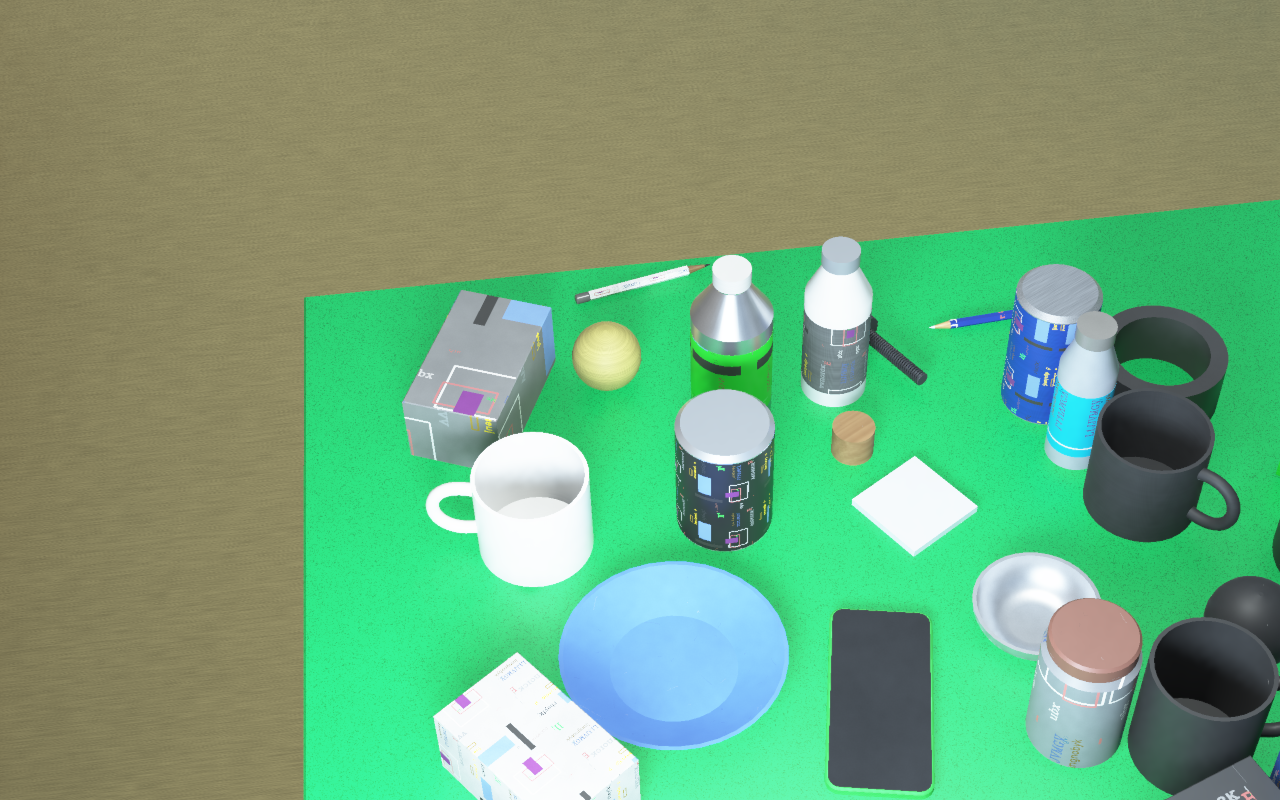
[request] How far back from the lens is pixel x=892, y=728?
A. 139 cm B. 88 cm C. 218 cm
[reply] A
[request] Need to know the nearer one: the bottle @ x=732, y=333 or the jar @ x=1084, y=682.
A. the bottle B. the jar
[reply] B
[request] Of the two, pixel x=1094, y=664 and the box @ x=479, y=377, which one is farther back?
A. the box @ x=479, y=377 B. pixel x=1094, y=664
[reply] A
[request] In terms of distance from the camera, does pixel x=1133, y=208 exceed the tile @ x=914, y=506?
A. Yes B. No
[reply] A
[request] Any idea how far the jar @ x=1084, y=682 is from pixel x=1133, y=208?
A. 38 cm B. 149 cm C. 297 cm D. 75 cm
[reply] B
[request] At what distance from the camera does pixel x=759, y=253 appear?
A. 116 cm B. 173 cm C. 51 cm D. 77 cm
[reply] B
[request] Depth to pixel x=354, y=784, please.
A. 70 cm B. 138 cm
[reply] B
